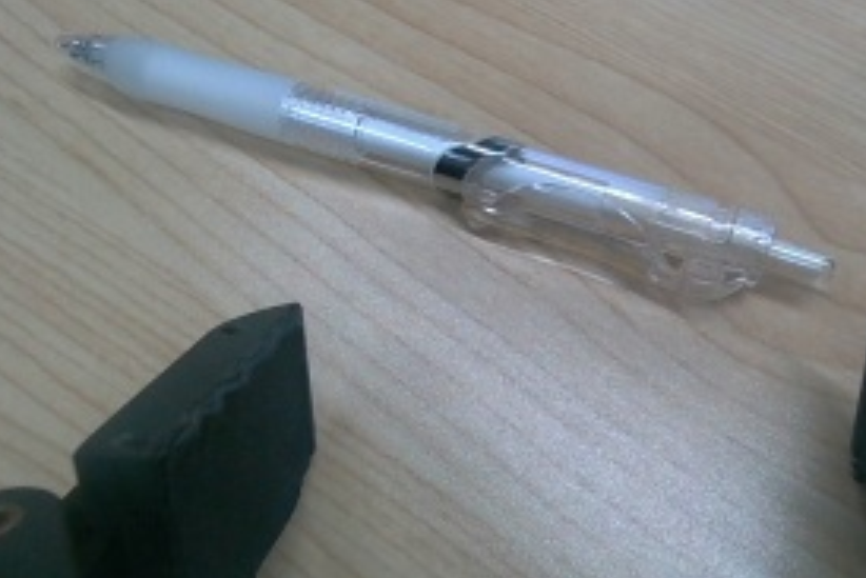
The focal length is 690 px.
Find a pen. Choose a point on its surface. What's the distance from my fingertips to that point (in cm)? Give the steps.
Where the fingertips would meet: pixel (577, 342), depth ≈ 11.2 cm
Pen: pixel (624, 228), depth ≈ 11.2 cm
Forward = object depth - fingertip depth = 11.2 - 11.2 = 0.0 cm
Right of the fingertips ≈ 0.8 cm
Down from the fingertips ≈ -1.8 cm
Distance = sqrt(forward^2 + right^2 + down^2) = sqrt(0.0^2 + 0.8^2 + (-1.8)^2) = 2.0 cm
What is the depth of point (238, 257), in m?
0.12
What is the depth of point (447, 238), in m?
0.12
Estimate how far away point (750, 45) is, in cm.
14.2
